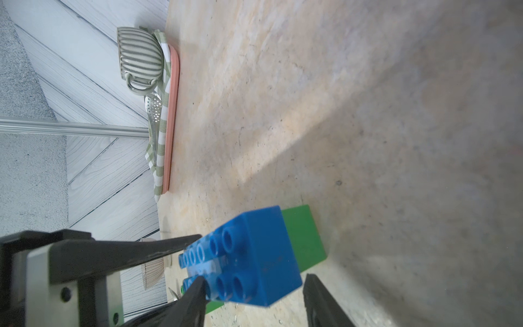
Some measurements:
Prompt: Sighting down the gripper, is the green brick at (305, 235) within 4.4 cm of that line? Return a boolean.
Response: True

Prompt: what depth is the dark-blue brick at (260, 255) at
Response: 7 cm

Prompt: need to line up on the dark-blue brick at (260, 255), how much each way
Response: 0 cm to the right and 3 cm up

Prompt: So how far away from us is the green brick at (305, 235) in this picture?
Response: 10 cm

